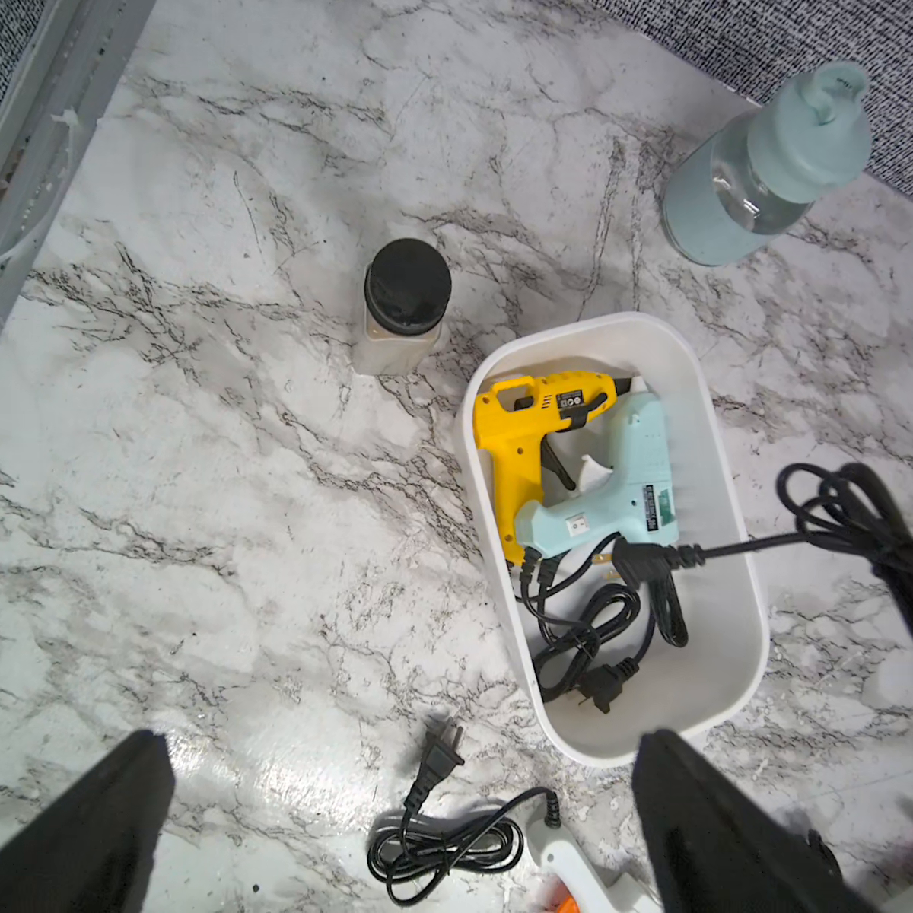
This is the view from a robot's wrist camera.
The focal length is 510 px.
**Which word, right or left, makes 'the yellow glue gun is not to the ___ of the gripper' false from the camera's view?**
Right

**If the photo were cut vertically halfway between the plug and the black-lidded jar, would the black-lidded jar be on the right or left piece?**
Left

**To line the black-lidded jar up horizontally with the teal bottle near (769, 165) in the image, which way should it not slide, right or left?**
Left

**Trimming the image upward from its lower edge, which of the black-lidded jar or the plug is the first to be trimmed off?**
The plug

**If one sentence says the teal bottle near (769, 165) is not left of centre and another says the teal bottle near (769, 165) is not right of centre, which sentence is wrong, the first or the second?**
The second

